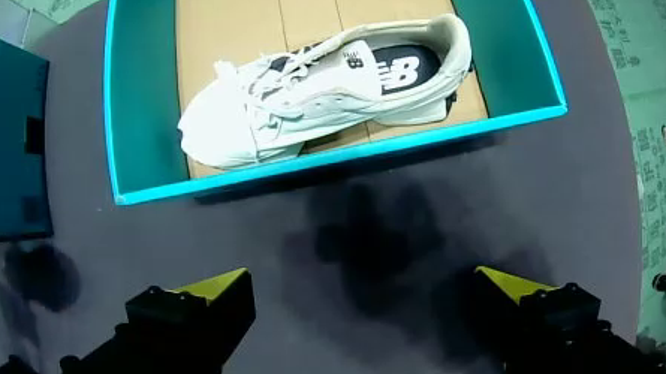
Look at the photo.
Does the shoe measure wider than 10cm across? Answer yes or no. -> no
